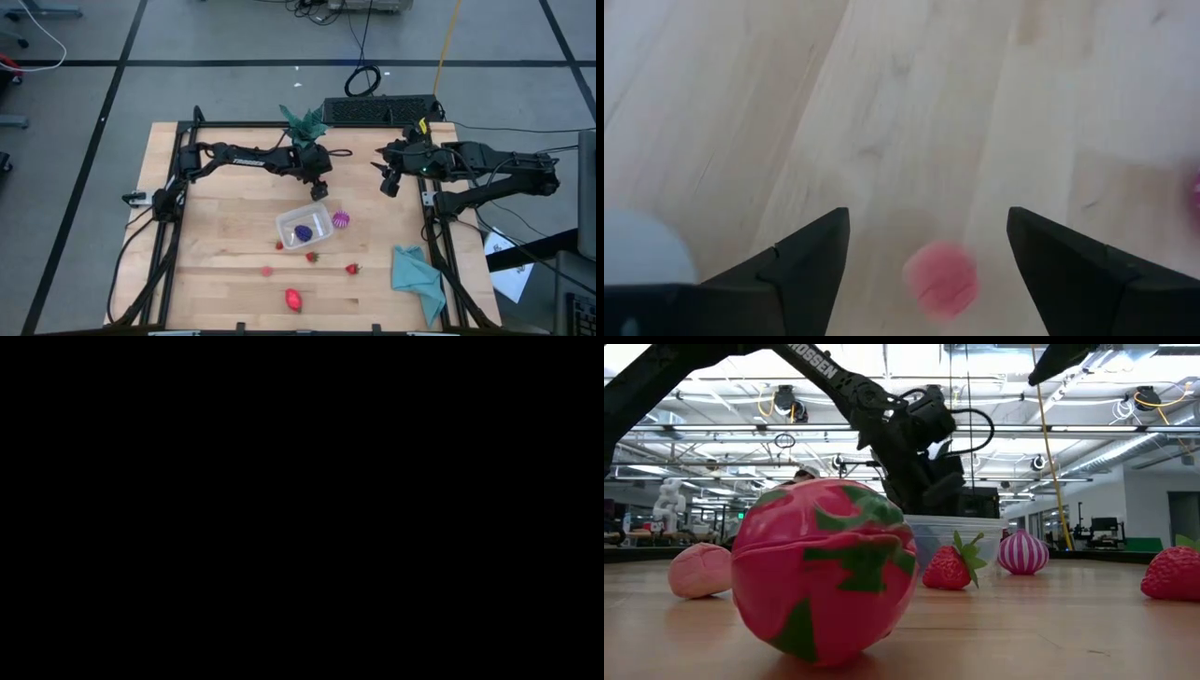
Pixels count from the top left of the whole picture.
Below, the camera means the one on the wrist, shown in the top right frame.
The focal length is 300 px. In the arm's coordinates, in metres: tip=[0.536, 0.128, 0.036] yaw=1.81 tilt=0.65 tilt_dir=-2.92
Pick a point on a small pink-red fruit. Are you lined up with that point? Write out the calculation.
Small pink-red fruit: pixel (941, 279)
Going straight down, the gripper lands at: (925, 233)
Gap right in the image ~ 0.004 m
Gap up in the image ~ -0.020 m
Image right, in the arm's axes = (cos(yaw), sin(yaw)) = (cos(1.81), sin(1.81)) = (-0.237, 0.972)
Image up, in the arm's axes = (-sin(yaw), cos(yaw)) = (-0.972, -0.237)
Move = gap right * image right + gap up * image up = 0.004 * (-0.237, 0.972) + (-0.020) * (-0.972, -0.237) = (0.018, 0.009) m
New position = tip + move = (0.536, 0.128) + (0.018, 0.009) = (0.554, 0.137) m
Length of the move = sqrt(0.018**2 + 0.009**2) = 0.02012 m
Lined up (within 0.02 m)? 0.02012 >= 0.02, so no
